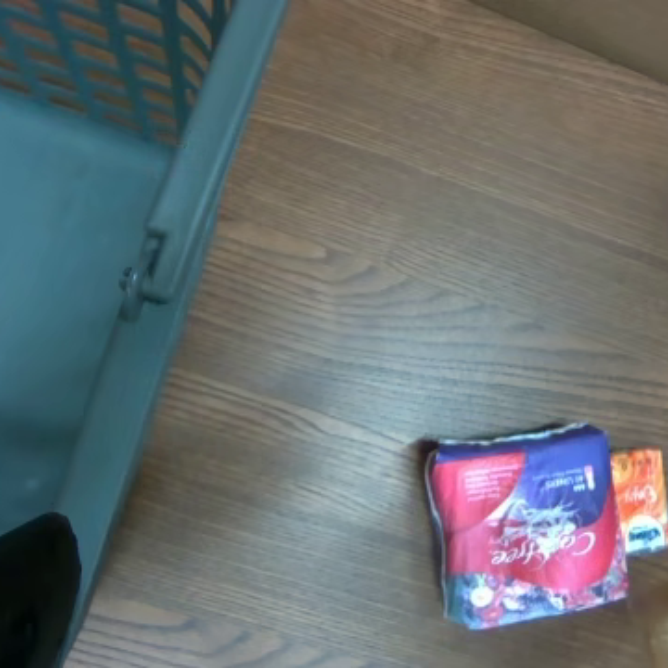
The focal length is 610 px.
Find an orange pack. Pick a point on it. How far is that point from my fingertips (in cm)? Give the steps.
Where the fingertips would meet: at (378, 549), depth ≈ 9.5 cm
Orange pack: at (637, 472), depth ≈ 45.7 cm
Forward = object depth - fingertip depth = 45.7 - 9.5 = 36.2 cm
Right of the fingertips ≈ 19.3 cm
Down from the fingertips ≈ 7.0 cm
Total distance = √(forward² + right² + down²) = √(36.2² + 19.3² + 7.0²) = 41.6 cm
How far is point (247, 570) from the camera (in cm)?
43.4
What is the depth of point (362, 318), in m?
0.473
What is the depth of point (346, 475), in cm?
45.5
